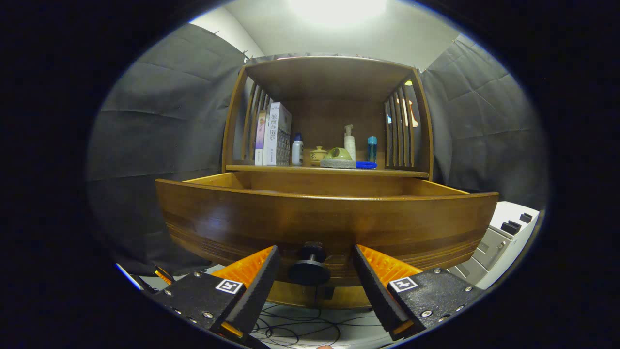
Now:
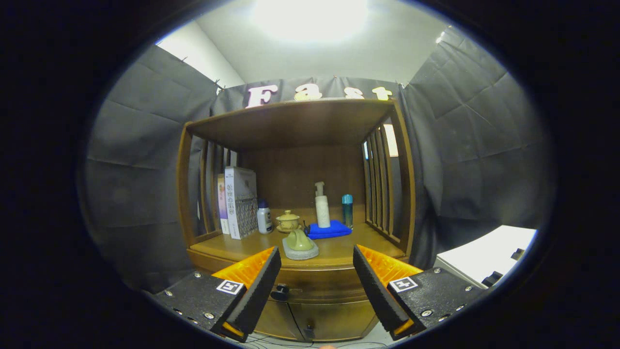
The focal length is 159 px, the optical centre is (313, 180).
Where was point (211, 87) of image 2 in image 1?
[240, 56]
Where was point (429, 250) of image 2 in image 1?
hidden
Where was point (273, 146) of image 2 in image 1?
[309, 96]
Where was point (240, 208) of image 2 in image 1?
[279, 137]
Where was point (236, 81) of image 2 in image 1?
[259, 54]
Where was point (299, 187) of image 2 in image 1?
[329, 132]
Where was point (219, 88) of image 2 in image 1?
[246, 58]
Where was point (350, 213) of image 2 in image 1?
[374, 152]
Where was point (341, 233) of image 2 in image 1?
[368, 166]
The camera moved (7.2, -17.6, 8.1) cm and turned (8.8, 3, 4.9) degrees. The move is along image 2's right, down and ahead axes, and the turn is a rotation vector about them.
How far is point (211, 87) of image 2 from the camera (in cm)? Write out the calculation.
Match in image 1: (240, 56)
Lens distortion: too large to triangulate
Estimated depth ≈ 100.4 cm
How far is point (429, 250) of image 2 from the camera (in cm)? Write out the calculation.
Match in image 1: hidden, so can't triangulate
Estimated depth ≈ 78.5 cm
